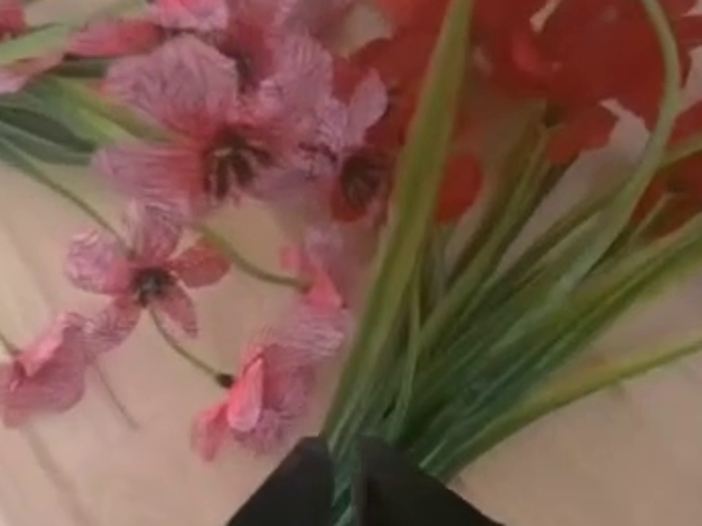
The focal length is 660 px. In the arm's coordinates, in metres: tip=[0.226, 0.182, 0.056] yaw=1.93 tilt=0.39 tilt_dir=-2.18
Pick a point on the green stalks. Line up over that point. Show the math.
Green stalks: at (392, 421)
Where the gripper would land: (381, 413)
Offset right in the image ≈ 0.004 m
Offset up in the image ≈ 0.000 m
Image right, in the arm's axes = (cos(yaw), sin(yaw)) = (cos(1.93), sin(1.93)) = (-0.352, 0.936)
Image up, in the arm's axes = (-sin(yaw), cos(yaw)) = (-0.936, -0.352)
Move = offset right × image right + offset up × image up = 0.004 × (-0.352, 0.936) + 0.000 × (-0.936, -0.352) = (-0.001, 0.004) m
New position = tip + move = (0.226, 0.182) + (-0.001, 0.004) = (0.225, 0.186) m
Length of the move = √((-0.001)² + 0.004²) = 0.004 m
Already lined up (within 0.02 m)? 0.004 < 0.02, so yes
